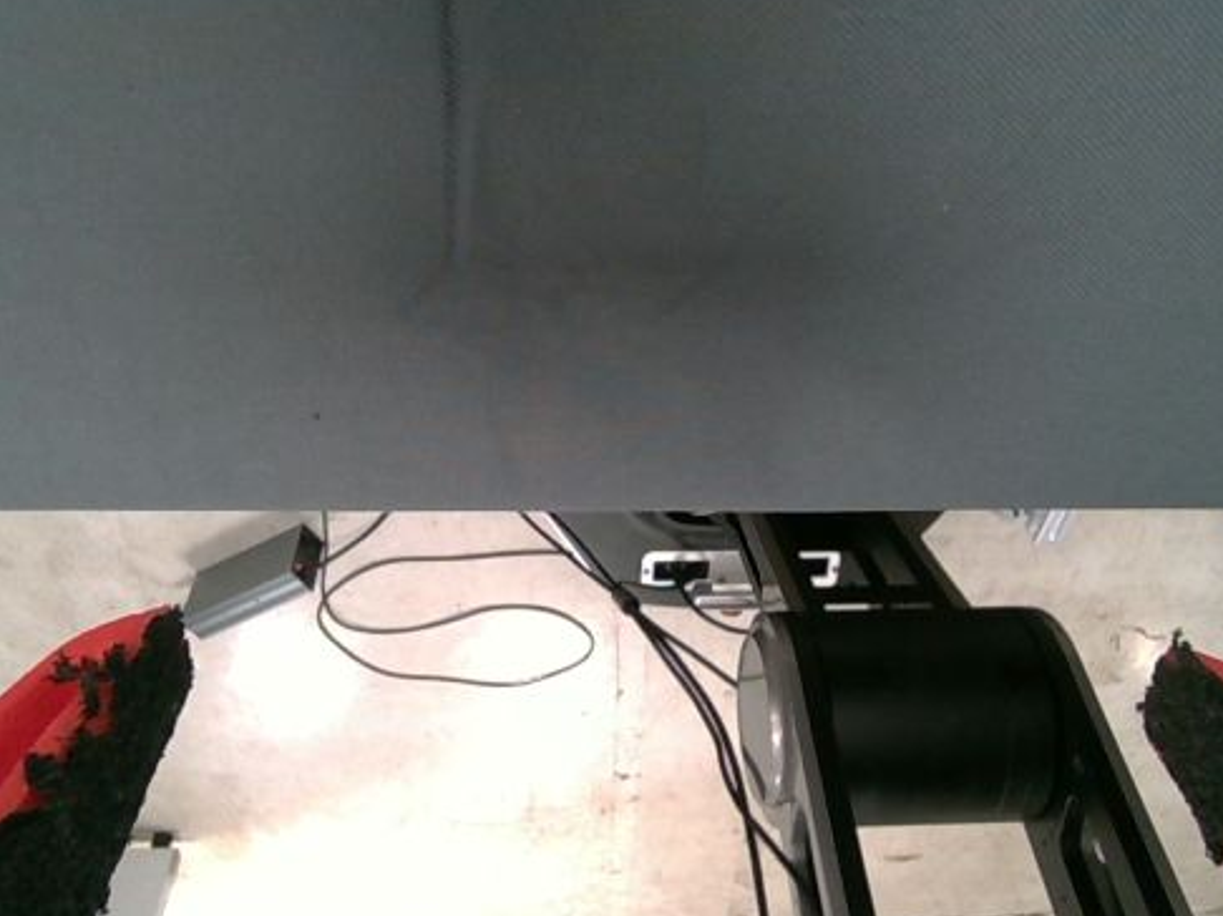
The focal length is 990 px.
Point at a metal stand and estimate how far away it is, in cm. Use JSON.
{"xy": [899, 703], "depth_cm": 53.5}
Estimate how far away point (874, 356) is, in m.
0.222
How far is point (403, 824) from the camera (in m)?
2.013
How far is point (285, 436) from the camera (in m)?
0.230
